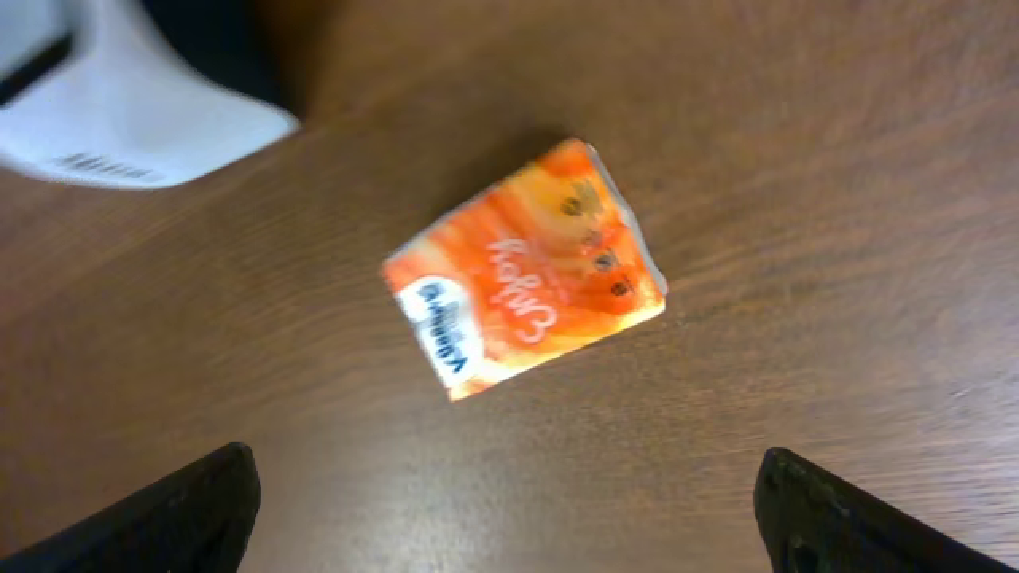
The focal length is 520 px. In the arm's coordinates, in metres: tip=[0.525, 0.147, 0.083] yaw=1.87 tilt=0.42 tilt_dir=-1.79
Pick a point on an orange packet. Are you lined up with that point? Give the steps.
Orange packet: at (526, 277)
Spot straight below the gripper: (601, 334)
Offset right in the image: about -0.017 m
Offset up in the image: about 0.024 m
Image right, in the arm's axes = (cos(yaw), sin(yaw)) = (cos(1.87), sin(1.87)) = (-0.295, 0.956)
Image up, in the arm's axes = (-sin(yaw), cos(yaw)) = (-0.956, -0.295)
Move = offset right * image right + offset up * image up = -0.017 * (-0.295, 0.956) + 0.024 * (-0.956, -0.295) = (-0.018, -0.023) m
New position = tip + move = (0.525, 0.147) + (-0.018, -0.023) = (0.507, 0.124) m
Length of the move = sqrt((-0.018)^2 + (-0.023)^2) = 0.029 m
Lined up (within 0.02 m)? 0.029 >= 0.02, so no
